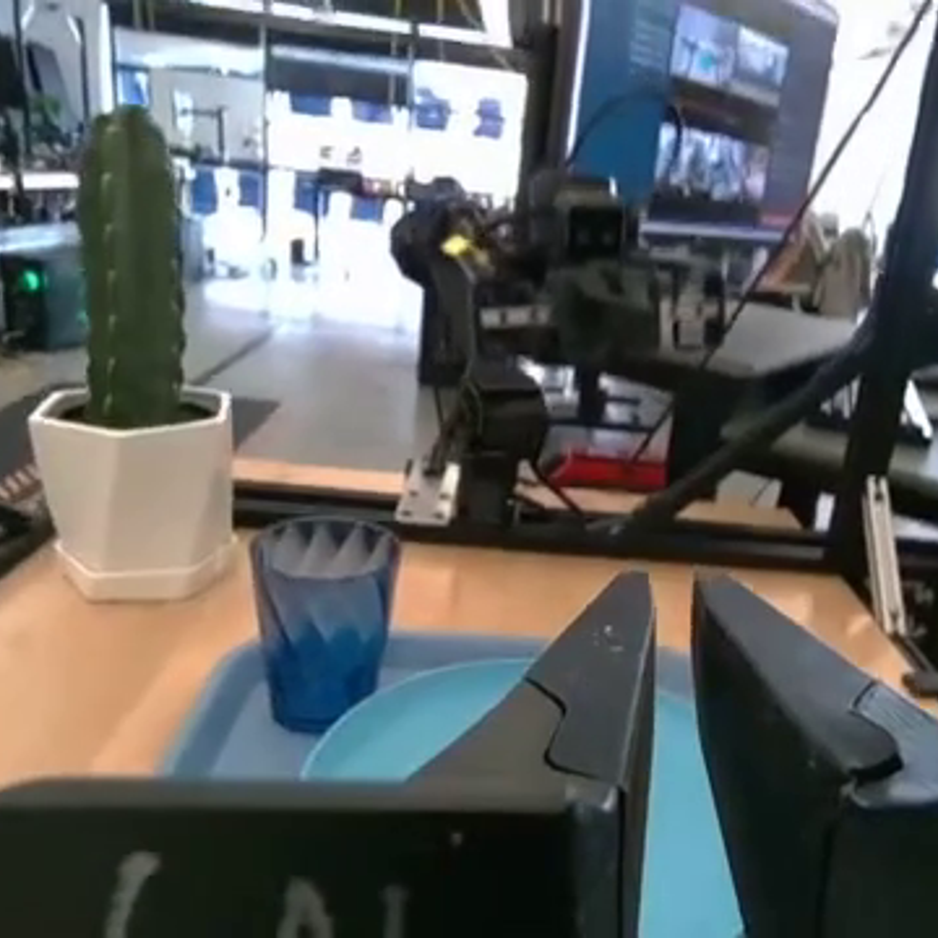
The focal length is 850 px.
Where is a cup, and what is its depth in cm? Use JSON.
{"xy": [316, 613], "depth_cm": 46.7}
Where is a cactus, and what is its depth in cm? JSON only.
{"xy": [126, 196], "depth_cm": 56.9}
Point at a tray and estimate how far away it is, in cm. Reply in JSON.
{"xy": [235, 743], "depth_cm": 49.0}
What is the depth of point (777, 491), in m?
1.039
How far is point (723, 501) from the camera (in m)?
1.014
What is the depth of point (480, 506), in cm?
81.6
